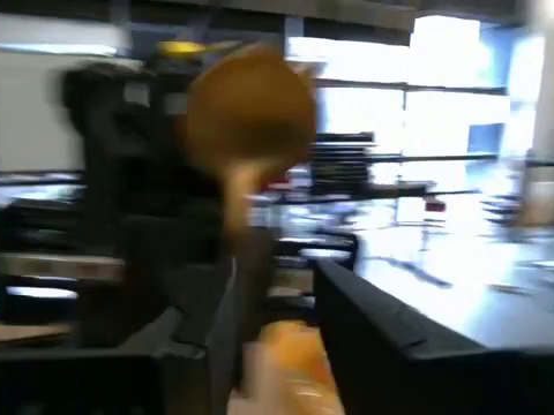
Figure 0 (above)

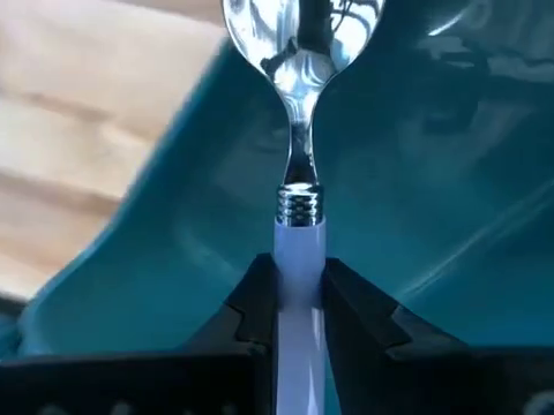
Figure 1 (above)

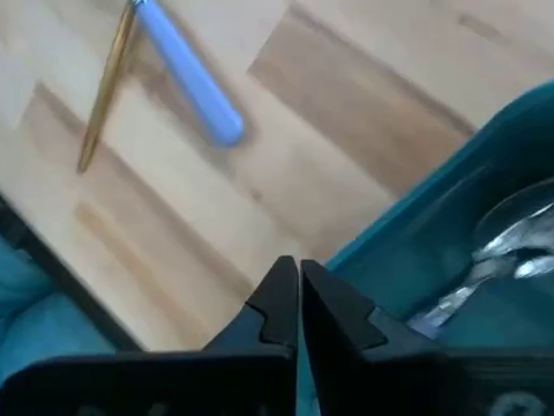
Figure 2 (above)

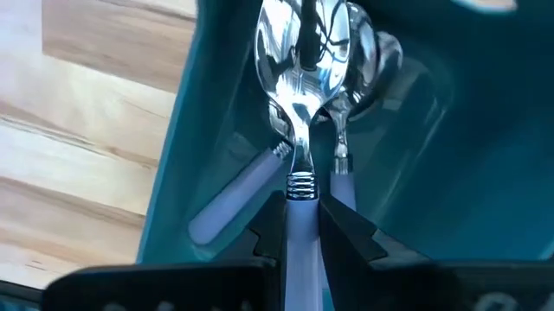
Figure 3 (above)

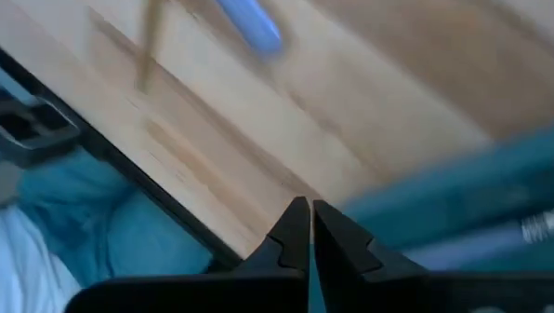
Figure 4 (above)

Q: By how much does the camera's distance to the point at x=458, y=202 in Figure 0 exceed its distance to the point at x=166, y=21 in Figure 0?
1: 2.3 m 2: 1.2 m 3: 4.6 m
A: 2
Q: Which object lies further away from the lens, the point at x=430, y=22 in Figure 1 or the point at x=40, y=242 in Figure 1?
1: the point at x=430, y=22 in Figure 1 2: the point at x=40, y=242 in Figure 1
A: 2
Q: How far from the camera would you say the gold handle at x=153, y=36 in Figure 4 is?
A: 0.2 m
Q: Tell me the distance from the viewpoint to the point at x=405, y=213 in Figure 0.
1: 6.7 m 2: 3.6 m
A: 2
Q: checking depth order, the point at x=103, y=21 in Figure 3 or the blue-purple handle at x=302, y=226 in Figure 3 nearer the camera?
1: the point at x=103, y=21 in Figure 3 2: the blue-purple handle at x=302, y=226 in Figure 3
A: 2
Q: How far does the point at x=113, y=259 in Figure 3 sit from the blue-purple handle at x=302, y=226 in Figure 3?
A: 0.2 m
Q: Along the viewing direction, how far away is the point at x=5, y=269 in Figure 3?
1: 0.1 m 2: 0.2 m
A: 2
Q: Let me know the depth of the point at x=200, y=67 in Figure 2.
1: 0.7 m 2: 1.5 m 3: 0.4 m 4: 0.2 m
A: 4
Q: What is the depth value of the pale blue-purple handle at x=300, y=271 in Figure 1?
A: 0.1 m
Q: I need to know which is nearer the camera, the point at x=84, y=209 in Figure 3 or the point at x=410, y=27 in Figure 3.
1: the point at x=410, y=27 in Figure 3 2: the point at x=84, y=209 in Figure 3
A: 1
